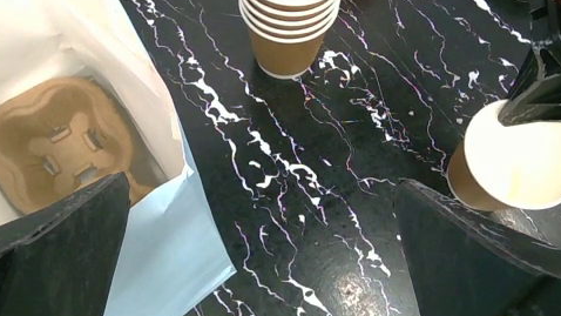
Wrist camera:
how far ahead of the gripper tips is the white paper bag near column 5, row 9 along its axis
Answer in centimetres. 16.3 cm
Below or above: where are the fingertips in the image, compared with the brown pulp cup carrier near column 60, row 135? Below
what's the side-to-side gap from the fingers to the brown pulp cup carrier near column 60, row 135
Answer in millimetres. 186 mm to the left
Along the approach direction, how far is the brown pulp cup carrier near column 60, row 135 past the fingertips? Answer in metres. 0.177 m
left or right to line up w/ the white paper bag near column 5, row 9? Left
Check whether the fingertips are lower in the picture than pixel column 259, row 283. No
